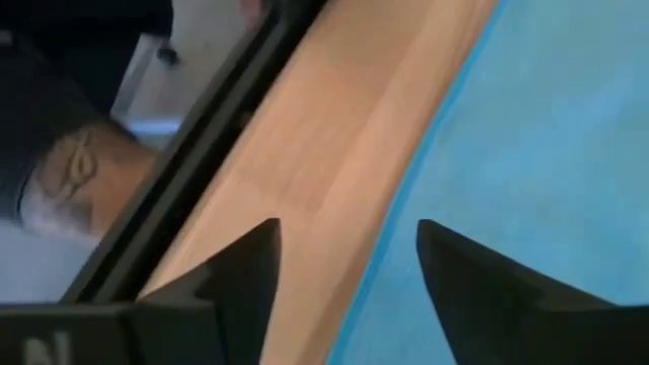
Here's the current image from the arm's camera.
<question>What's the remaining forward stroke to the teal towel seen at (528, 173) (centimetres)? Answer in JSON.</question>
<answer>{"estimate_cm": 3.8}</answer>
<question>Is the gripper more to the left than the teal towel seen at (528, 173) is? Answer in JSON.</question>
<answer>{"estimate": true}</answer>
